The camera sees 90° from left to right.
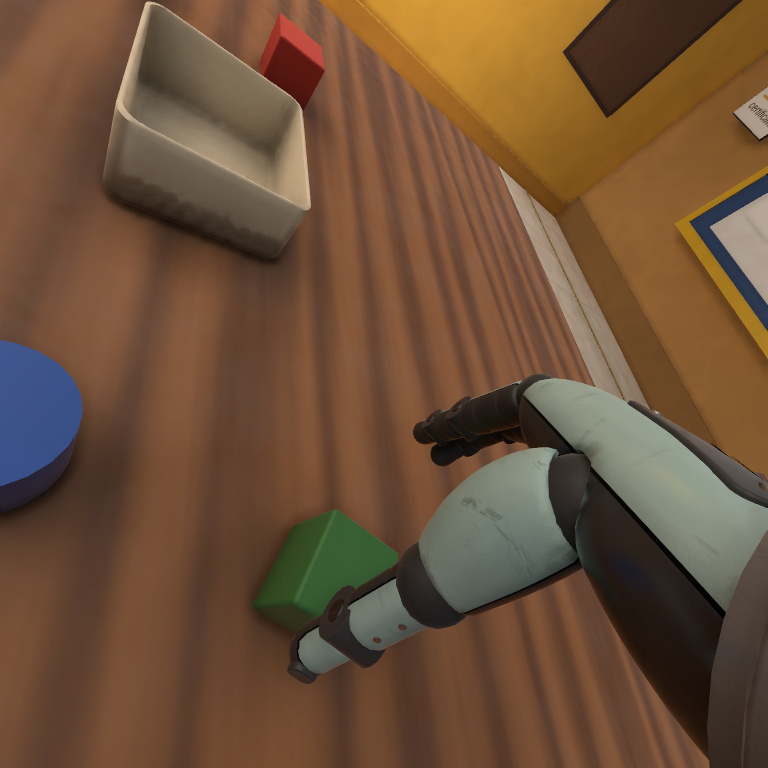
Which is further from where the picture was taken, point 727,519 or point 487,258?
point 487,258

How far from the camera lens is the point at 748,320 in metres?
3.366

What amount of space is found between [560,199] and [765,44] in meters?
2.092

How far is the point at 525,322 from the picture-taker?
1.706ft

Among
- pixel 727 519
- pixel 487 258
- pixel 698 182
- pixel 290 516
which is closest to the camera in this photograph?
pixel 727 519

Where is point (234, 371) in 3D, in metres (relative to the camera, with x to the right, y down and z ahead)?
(-0.081, -0.007, 0.207)

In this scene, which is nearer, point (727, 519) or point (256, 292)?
point (727, 519)

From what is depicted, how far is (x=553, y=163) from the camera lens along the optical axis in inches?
177.23

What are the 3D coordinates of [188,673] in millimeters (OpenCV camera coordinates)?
(-72, 107, 141)

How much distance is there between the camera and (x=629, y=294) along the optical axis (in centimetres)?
428.0

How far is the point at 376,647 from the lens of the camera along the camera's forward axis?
9.3 centimetres

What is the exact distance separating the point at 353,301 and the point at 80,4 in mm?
262

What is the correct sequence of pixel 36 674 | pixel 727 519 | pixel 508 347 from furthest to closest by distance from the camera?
1. pixel 508 347
2. pixel 36 674
3. pixel 727 519

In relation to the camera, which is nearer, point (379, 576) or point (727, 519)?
point (727, 519)

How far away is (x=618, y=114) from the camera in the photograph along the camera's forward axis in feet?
13.421

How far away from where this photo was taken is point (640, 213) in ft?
14.366

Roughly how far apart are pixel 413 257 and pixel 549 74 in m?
4.588

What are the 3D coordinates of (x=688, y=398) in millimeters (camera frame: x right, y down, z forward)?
(2964, 141, 3696)

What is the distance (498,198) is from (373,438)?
2.104 ft

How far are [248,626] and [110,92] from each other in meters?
0.314

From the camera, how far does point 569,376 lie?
538mm

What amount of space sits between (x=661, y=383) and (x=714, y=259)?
4.119 ft

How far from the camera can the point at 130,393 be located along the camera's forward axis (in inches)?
6.67
